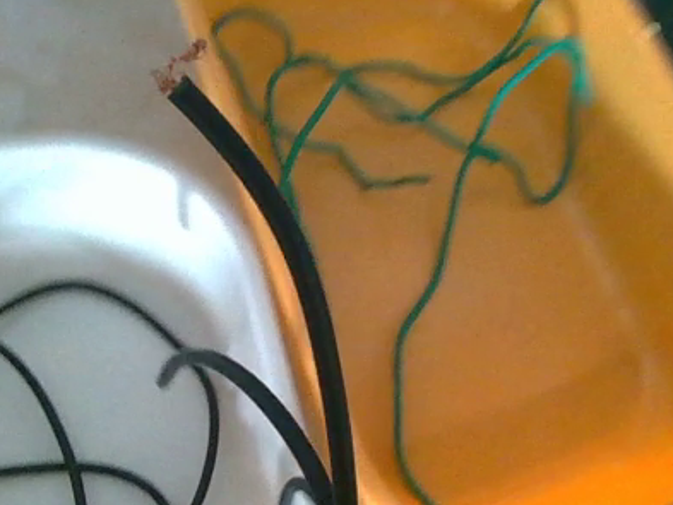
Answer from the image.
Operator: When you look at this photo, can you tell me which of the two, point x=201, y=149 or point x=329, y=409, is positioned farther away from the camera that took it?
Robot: Point x=201, y=149.
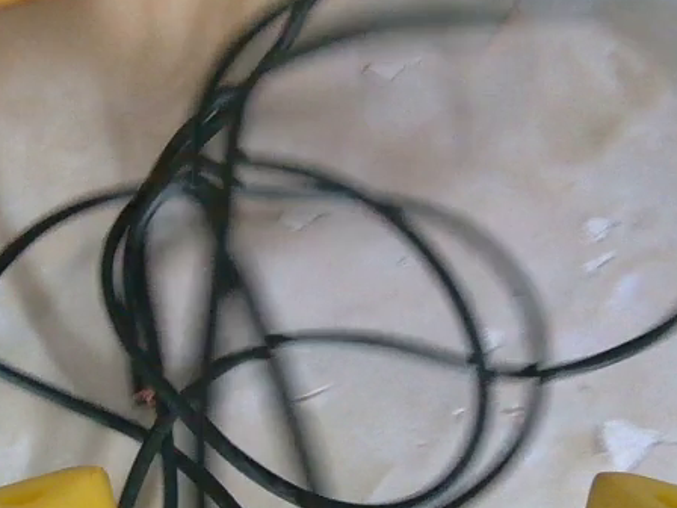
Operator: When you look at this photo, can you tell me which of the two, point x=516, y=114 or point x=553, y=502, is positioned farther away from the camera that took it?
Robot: Point x=516, y=114.
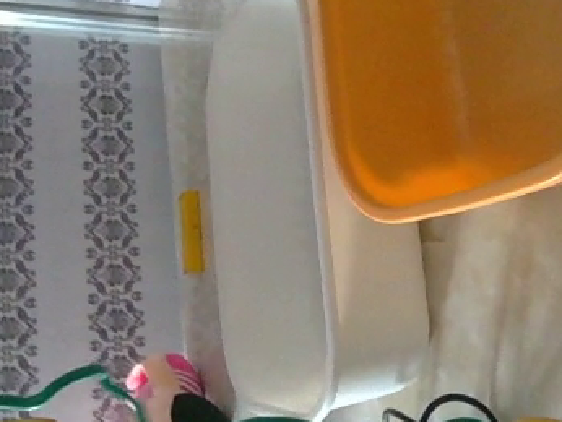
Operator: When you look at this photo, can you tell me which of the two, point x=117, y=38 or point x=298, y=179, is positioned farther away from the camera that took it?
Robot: Point x=117, y=38.
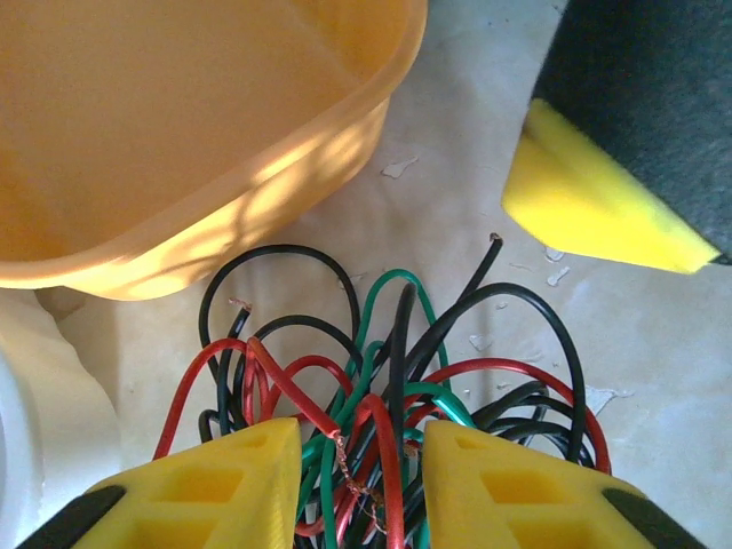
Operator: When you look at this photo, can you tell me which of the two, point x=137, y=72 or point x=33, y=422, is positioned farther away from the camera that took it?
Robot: Point x=137, y=72.
